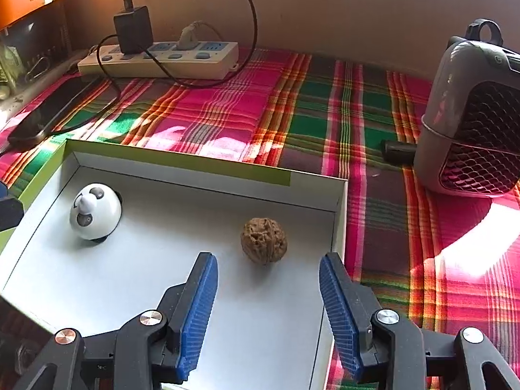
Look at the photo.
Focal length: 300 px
Q1. Can you tell how far the small heater at pixel (490,101) is from the camera, in cm?
A1. That's 15.4 cm.

Q2. Looking at the walnut at pixel (263,238), how wide is it, in cm?
A2. My estimate is 2.7 cm.

Q3. Find the distance between the walnut at pixel (263,238) and the white panda toy at pixel (95,212). I need it in cm.
A3. About 12.4 cm, straight-line.

